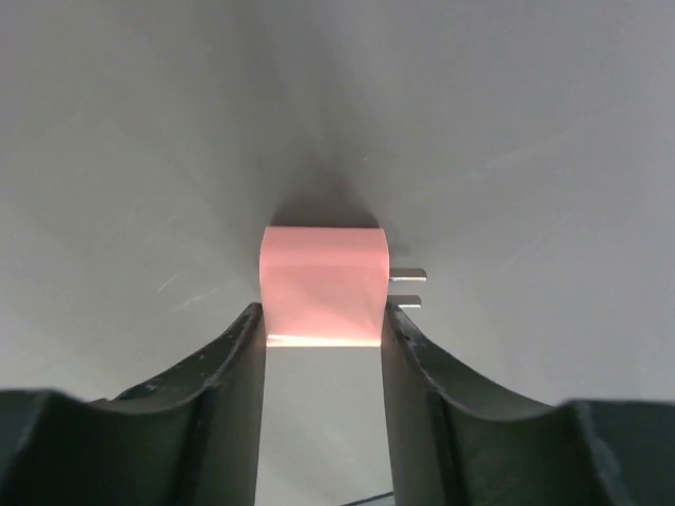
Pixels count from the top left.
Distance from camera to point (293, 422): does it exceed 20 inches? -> No.
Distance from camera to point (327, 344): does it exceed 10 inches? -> No.
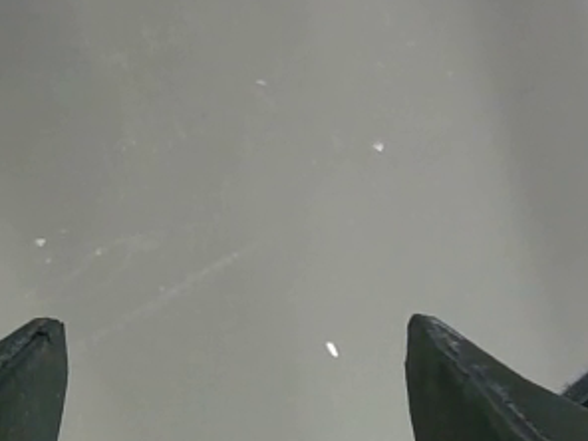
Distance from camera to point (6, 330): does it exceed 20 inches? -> No.
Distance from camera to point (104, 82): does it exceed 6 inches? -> Yes.
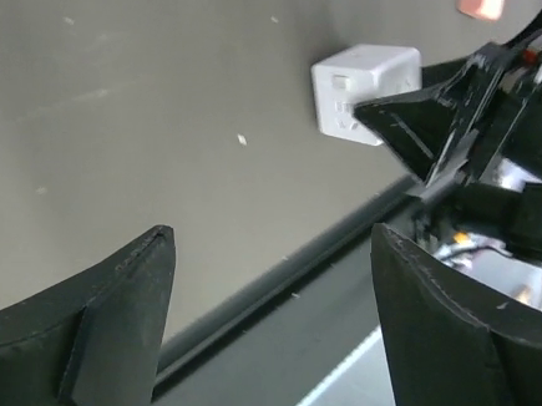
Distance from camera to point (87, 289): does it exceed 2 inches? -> Yes.
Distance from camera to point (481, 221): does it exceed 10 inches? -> Yes.
